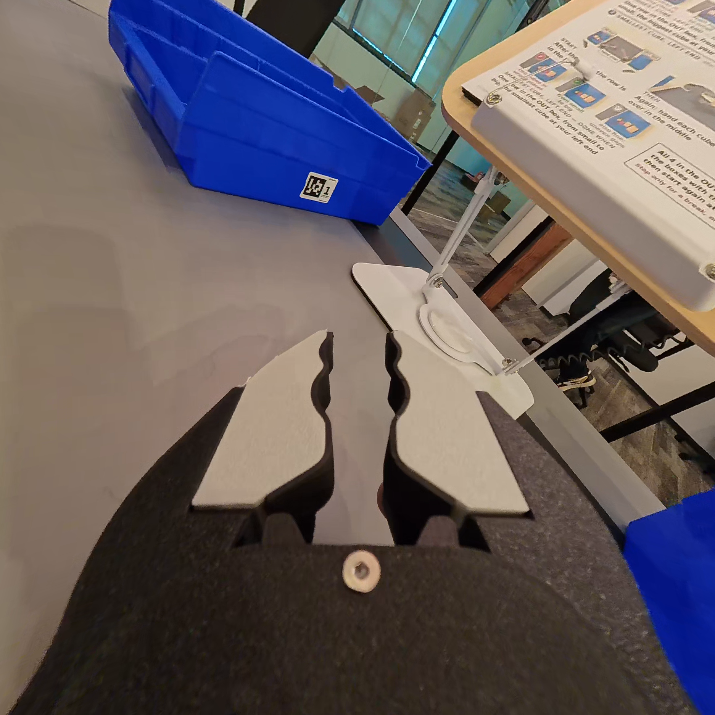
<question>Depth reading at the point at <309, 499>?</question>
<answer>7.1 cm</answer>
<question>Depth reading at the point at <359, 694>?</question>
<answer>3.8 cm</answer>
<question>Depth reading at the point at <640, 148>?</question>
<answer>22.1 cm</answer>
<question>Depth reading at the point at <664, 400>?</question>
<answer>331.5 cm</answer>
